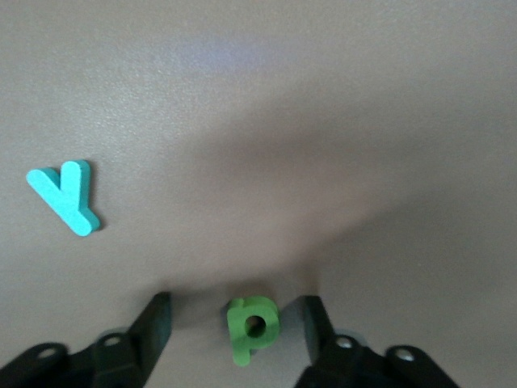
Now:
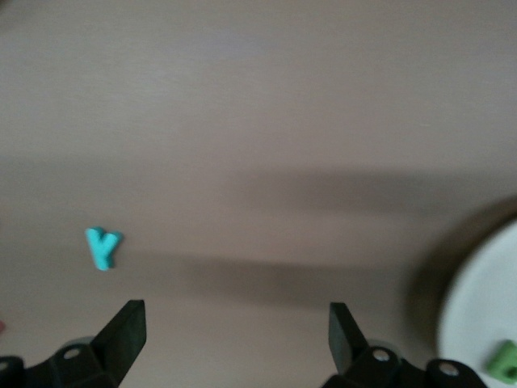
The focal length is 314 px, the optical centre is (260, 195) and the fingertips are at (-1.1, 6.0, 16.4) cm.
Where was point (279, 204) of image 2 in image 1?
out of view
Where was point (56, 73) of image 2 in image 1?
out of view
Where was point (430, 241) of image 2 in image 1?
out of view
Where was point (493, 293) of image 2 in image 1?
out of view
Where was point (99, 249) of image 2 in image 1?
[63, 201]
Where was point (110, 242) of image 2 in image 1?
[75, 178]
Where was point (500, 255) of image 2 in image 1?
out of view
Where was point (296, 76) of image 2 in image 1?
out of view
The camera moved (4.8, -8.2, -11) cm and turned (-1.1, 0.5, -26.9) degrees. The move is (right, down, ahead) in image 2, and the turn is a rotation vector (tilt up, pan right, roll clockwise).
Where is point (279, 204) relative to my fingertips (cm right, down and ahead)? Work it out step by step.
In image 1: out of view, so can't triangulate
Depth by eye ≈ 23.3 cm
Right of the camera = (x - centre x) · depth / focal length = (279 - 260) · 23.3 / 314 = 1.4 cm
Down from the camera = (y - centre y) · depth / focal length = (204 - 195) · 23.3 / 314 = 0.7 cm
Offset = (right, down, depth) - fingertips = (1.4, 0.7, 23.3) - (-1.1, 6.0, 16.4) = (2.5, -5.3, 6.9) cm
Is that point where the fingertips would close? no
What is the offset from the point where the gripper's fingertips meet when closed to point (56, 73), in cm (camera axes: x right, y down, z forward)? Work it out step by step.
In image 1: out of view, so can't triangulate
Depth by eye ≈ 22.6 cm
Right of the camera ≈ -14.9 cm
Down from the camera ≈ -8.9 cm
Offset = (right, down, depth) - fingertips = (-14.9, -8.9, 22.6) - (-1.1, 6.0, 16.4) = (-13.8, -14.9, 6.2) cm
Is that point where the fingertips would close? no
